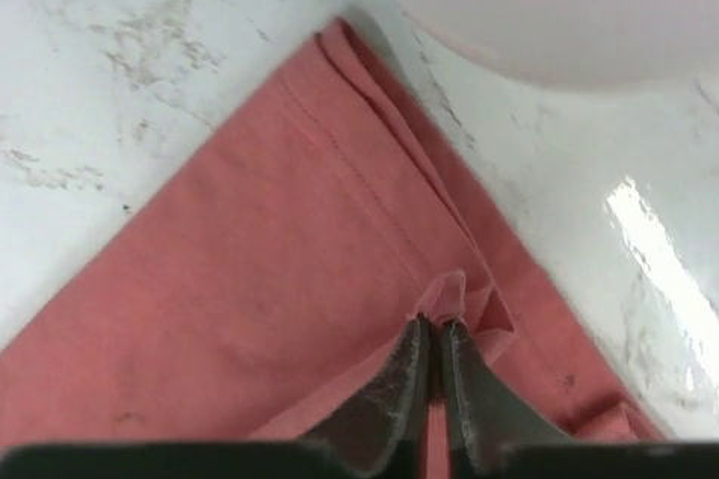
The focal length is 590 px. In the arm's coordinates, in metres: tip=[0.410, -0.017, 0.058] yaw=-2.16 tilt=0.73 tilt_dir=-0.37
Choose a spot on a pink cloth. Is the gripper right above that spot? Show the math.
Pink cloth: at (263, 283)
Spot straight below the gripper: (459, 302)
Gap right in the image ~ -0.069 m
Gap up in the image ~ 0.003 m
Image right, in the arm's axes = (cos(yaw), sin(yaw)) = (cos(-2.16), sin(-2.16)) = (-0.556, -0.831)
Image up, in the arm's axes = (-sin(yaw), cos(yaw)) = (0.831, -0.556)
Move = gap right * image right + gap up * image up = -0.069 * (-0.556, -0.831) + 0.003 * (0.831, -0.556) = (0.041, 0.056) m
Target = tip + move = (0.410, -0.017) + (0.041, 0.056) = (0.451, 0.039) m
Distance to move = sqrt(0.041**2 + 0.056**2) = 0.069 m
Lined up (within 0.02 m)? 0.069 >= 0.02, so no
